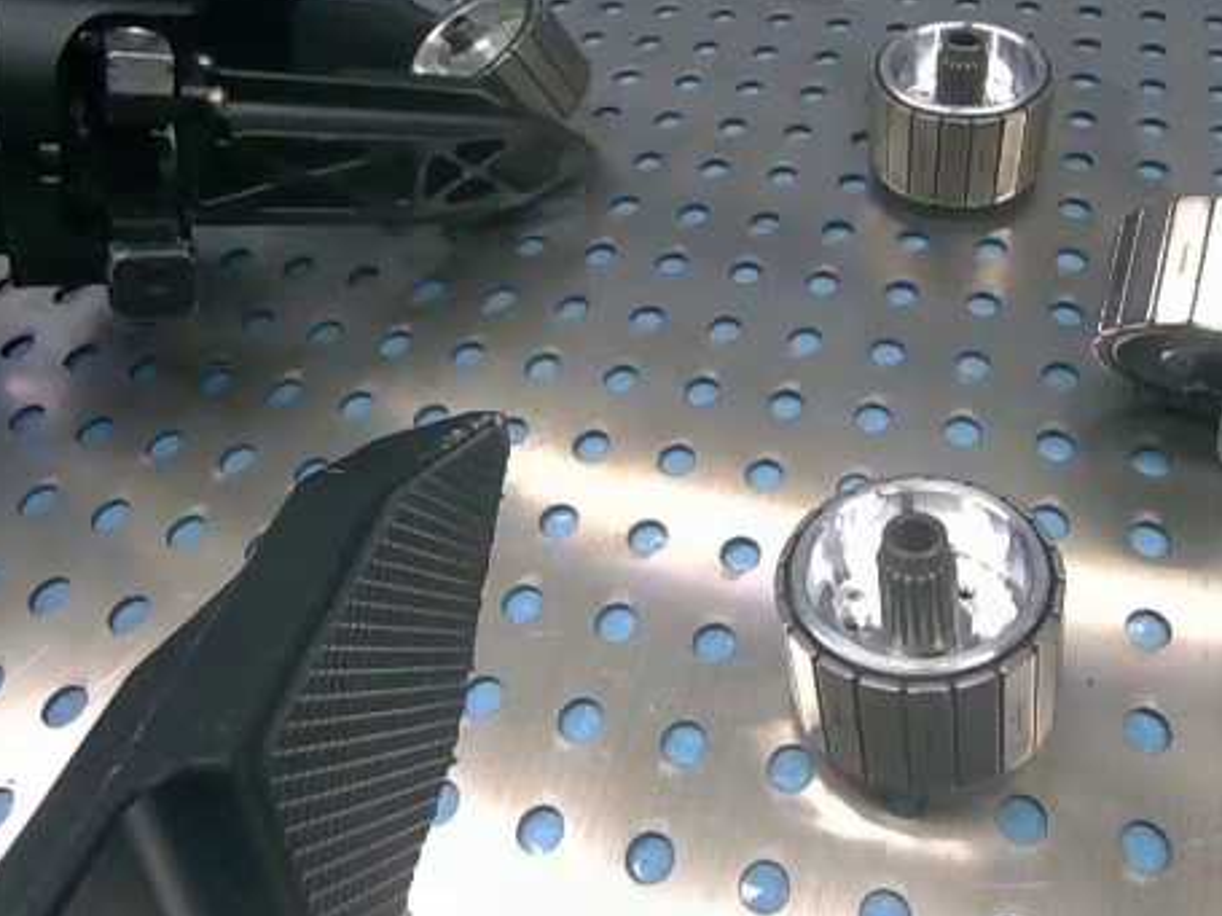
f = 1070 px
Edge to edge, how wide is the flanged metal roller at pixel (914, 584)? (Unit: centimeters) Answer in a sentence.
The physical width of the flanged metal roller at pixel (914, 584) comes out to 3 cm.
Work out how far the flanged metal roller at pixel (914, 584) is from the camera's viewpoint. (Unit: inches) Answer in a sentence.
Looking through the camera, the flanged metal roller at pixel (914, 584) is about 5 in away.
